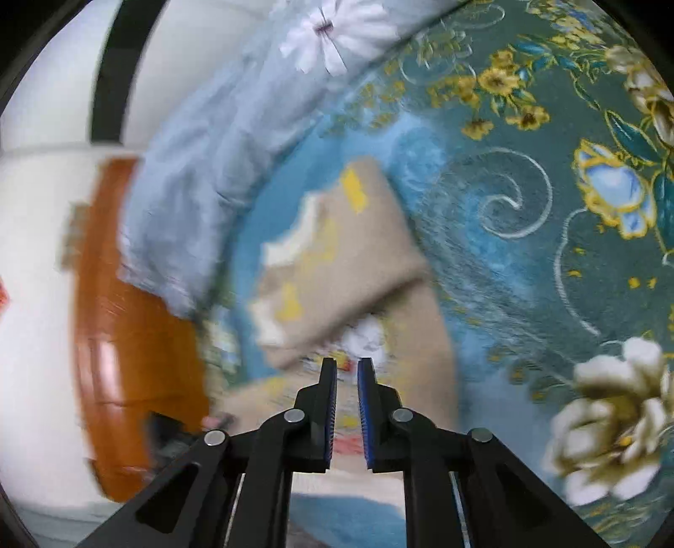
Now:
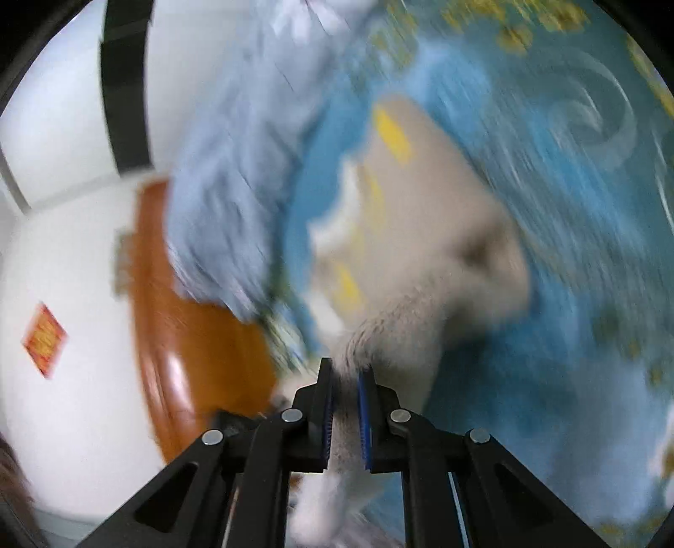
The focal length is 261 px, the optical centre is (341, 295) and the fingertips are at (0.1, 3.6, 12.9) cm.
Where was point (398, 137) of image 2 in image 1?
[358, 188]
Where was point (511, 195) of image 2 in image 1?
[435, 254]
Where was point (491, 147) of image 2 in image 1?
[428, 215]
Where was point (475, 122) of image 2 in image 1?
[421, 191]
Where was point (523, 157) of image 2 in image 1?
[451, 227]
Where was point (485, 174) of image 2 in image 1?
[418, 235]
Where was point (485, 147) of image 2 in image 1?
[423, 214]
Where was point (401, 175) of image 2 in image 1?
[354, 220]
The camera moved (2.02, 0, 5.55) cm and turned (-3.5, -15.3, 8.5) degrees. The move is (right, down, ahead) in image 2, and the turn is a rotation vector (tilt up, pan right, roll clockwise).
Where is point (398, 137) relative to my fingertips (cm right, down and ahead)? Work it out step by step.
Same point in image 1: (358, 188)
Lens distortion: too large to triangulate
Depth by eye ≈ 19.2 cm
Right of the camera ≈ 4.9 cm
Down from the camera ≈ -13.7 cm
Offset = (right, down, depth) − fingertips = (4.9, -13.7, 19.2) − (0.1, 3.6, 12.9) = (4.8, -17.3, 6.3) cm
Between the fingers? no
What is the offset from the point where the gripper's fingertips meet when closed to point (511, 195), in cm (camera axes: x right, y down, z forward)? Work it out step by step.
Same point in image 1: (435, 254)
Lens distortion: too large to triangulate
Depth by eye ≈ 14.9 cm
Right of the camera ≈ 12.3 cm
Down from the camera ≈ -7.2 cm
Offset = (right, down, depth) − fingertips = (12.3, -7.2, 14.9) − (0.1, 3.6, 12.9) = (12.2, -10.8, 2.0) cm
Between the fingers? no
